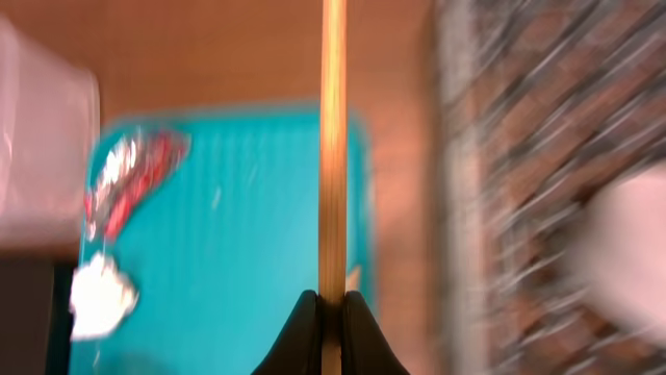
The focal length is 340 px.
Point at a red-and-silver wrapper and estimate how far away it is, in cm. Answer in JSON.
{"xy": [144, 157], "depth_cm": 31.5}
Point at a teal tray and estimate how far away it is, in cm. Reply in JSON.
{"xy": [213, 250], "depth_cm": 33.8}
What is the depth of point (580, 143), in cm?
28.4
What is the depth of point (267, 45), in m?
0.36
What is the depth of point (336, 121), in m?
0.10
